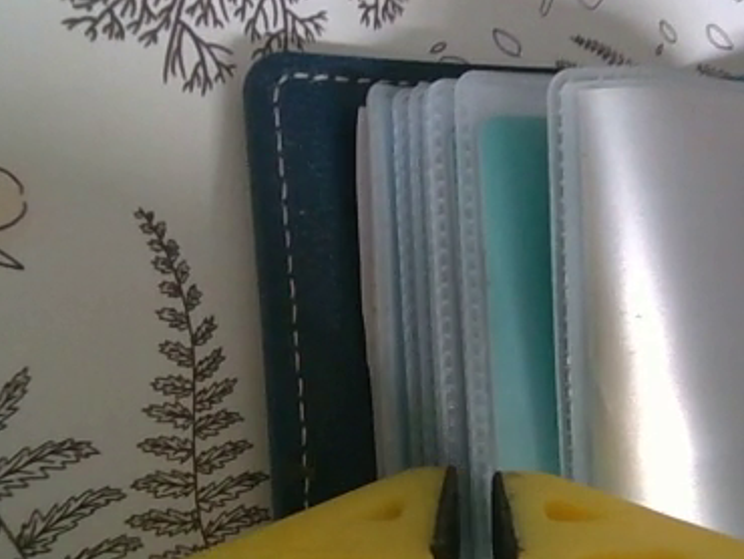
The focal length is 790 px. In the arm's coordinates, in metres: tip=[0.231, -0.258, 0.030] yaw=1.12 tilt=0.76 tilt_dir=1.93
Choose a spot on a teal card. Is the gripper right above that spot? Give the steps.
Teal card: at (515, 278)
Going straight down, the gripper lands at: (468, 499)
Gap right in the picture ≈ 0.006 m
Gap up in the picture ≈ 0.026 m
Picture right, in the arm's axes = (cos(yaw), sin(yaw)) = (cos(1.12), sin(1.12)) = (0.436, 0.900)
Picture up, in the arm's axes = (-sin(yaw), cos(yaw)) = (-0.900, 0.436)
Move = gap right × picture right + gap up × picture up = 0.006 × (0.436, 0.900) + 0.026 × (-0.900, 0.436) = (-0.021, 0.017) m
New position = tip + move = (0.231, -0.258) + (-0.021, 0.017) = (0.210, -0.241) m
Distance to move = √((-0.021)² + 0.017²) = 0.027 m
Lined up (within 0.02 m)? 0.027 ≥ 0.02, so no
